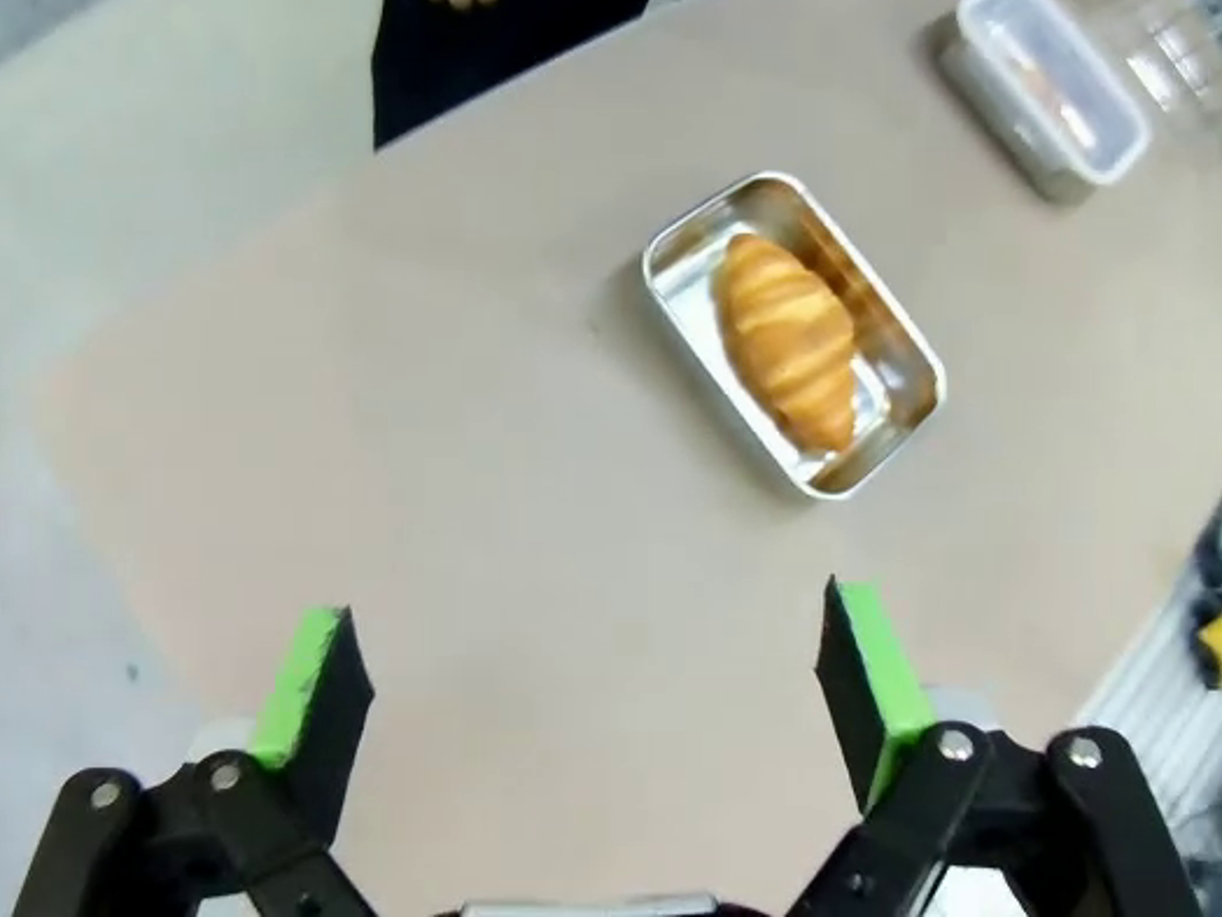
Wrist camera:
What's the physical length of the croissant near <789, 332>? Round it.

I'd guess 13 centimeters.

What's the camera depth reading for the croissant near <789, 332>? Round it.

Its depth is about 49 centimeters.

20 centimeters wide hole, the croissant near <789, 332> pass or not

yes

